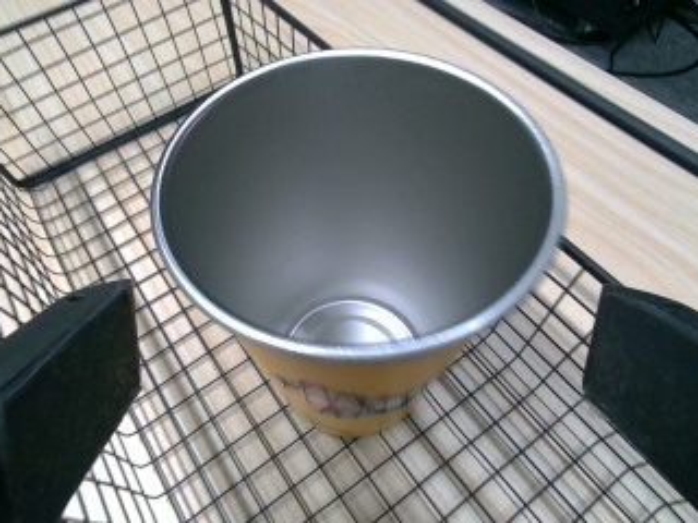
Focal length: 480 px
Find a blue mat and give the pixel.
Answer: I can't tell, because I don't see any blue mat.
Depth of the cup at pixel (x=354, y=208) from the viewer (millimetres)? Tell me briefly.
Answer: Roughly 169 mm.
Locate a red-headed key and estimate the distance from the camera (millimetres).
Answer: I don't see the red-headed key anywhere in the frame.
Work out whether the surface at (x=356, y=321) or the surface at (x=592, y=186) is the more distant one. Tell me briefly.
Answer: Looks like the surface at (x=592, y=186).
